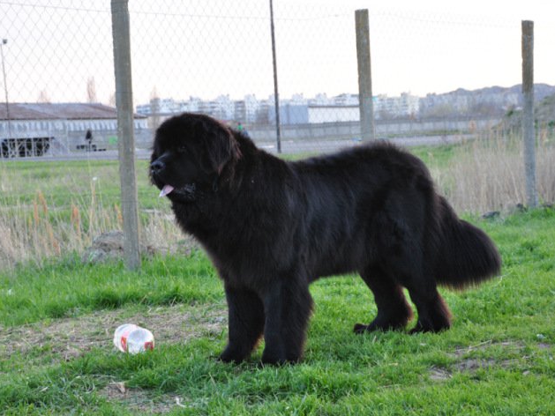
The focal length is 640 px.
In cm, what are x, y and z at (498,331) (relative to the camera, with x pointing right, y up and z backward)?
(156, -87, -449)

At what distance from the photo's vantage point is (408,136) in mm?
17879

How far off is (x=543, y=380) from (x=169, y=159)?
2482 millimetres

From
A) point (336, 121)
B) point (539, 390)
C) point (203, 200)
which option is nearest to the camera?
point (539, 390)

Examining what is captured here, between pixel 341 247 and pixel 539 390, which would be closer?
pixel 539 390

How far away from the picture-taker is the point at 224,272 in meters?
4.29

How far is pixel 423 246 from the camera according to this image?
193 inches

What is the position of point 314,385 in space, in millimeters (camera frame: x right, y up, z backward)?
(207, -991, -3561)

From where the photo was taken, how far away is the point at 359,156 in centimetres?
499

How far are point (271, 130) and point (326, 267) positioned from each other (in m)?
16.9

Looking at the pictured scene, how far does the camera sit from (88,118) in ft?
50.9

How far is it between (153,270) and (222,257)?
2812 millimetres

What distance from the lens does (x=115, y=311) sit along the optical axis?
5.83m

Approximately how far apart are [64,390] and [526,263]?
5013 millimetres

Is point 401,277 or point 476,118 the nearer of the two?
point 401,277

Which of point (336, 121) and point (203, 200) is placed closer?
point (203, 200)

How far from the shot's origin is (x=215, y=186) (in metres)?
4.08

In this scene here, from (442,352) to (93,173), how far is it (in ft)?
36.4

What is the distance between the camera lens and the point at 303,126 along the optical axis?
19.6 meters

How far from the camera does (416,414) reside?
10.3 feet

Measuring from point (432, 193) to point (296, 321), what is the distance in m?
1.65

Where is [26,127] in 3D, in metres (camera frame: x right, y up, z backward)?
(-5.34, 1.71, -13.66)

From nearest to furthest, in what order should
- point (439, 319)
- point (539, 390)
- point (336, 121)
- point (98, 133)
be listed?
point (539, 390) < point (439, 319) < point (336, 121) < point (98, 133)
